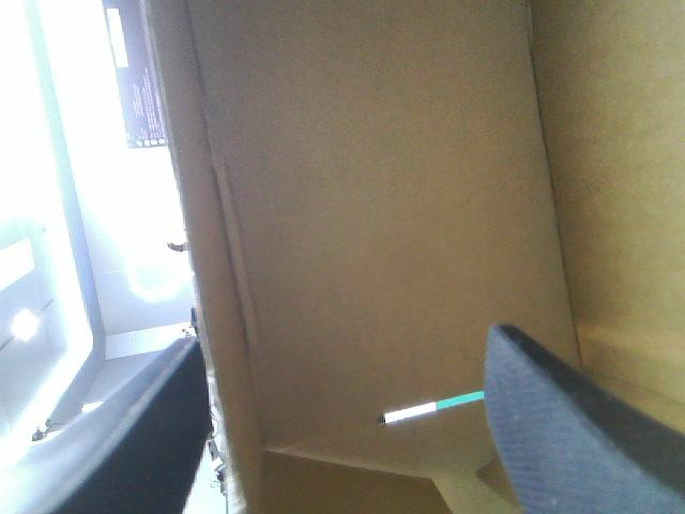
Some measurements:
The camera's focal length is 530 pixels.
depth from camera for pixel (106, 142)
Answer in metres. Return JSON.
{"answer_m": 3.56}

Which is at a greater distance from the camera, pixel (133, 172) or pixel (532, 393)? Return JSON.
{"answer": "pixel (133, 172)"}

What is the depth value of pixel (516, 394)? Answer in metres. Return JSON.
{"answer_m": 0.10}

Is it the case that pixel (79, 114) is closer to the camera than pixel (52, 478)? Return JSON.
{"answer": false}

what is distance of pixel (112, 304) to the camera
Answer in metres. Return JSON.
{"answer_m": 3.71}

